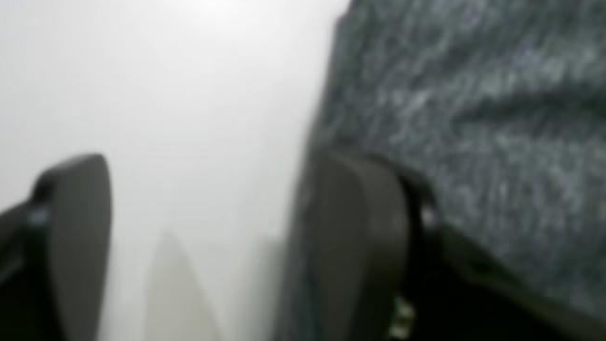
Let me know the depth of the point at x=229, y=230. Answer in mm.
Roughly 140 millimetres.

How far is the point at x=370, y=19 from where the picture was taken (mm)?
Roughly 142 millimetres.

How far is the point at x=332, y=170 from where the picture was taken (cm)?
Roughly 10.2 centimetres.

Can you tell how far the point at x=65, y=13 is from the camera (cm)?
Roughly 13.6 centimetres.

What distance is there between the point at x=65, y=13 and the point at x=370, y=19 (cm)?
Roughly 8.2 centimetres.

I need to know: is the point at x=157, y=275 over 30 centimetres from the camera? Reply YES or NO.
NO.

